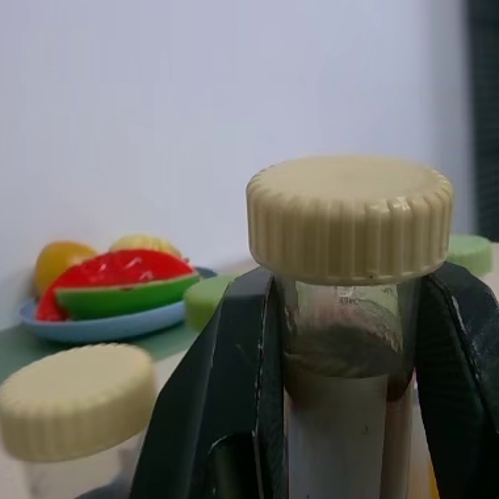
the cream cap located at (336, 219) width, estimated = 3.0 cm
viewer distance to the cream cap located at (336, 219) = 7.0 cm
